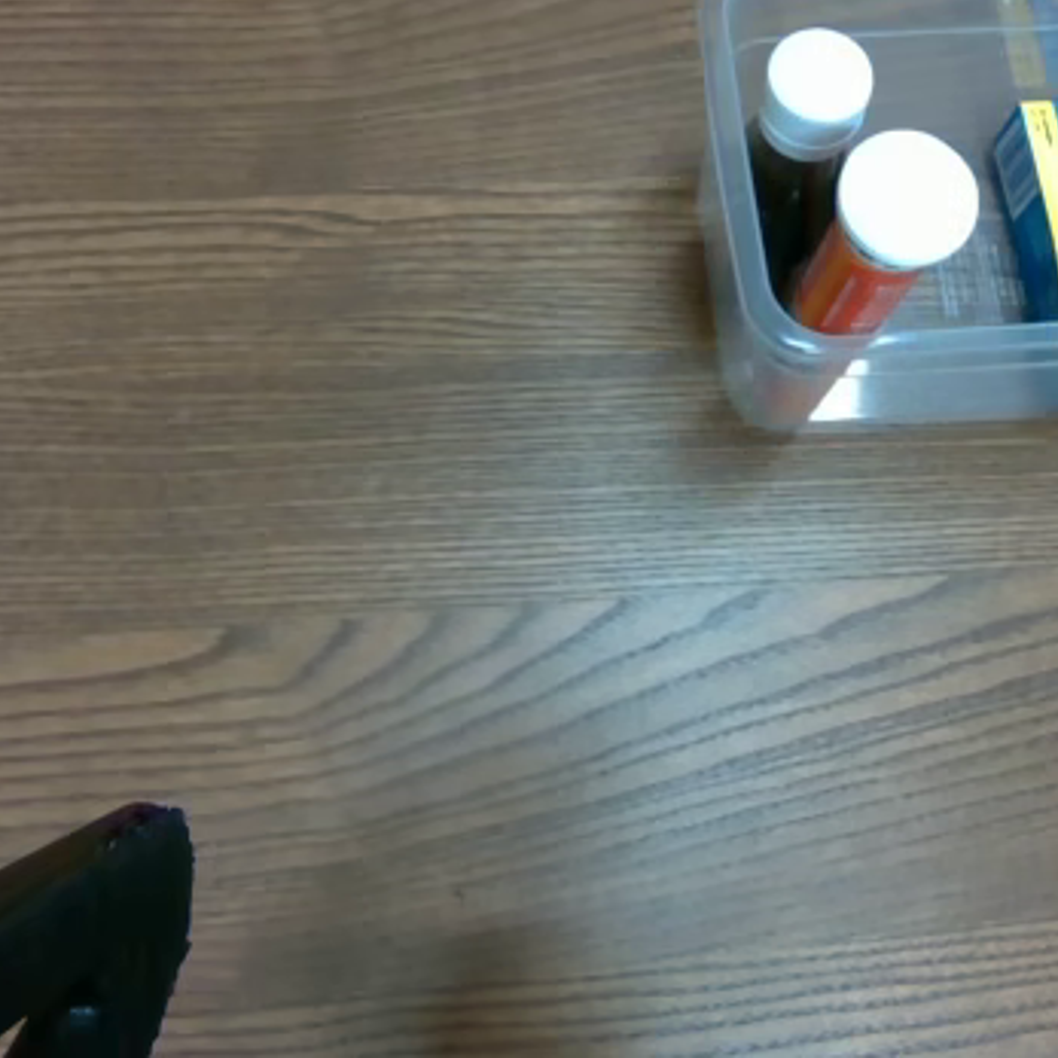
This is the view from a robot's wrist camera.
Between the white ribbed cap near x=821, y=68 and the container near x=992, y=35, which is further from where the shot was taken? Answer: Looks like the container.
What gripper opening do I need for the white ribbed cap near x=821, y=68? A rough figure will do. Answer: It's about 3 cm across.
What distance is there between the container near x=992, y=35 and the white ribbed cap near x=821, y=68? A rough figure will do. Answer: Around 10 cm.
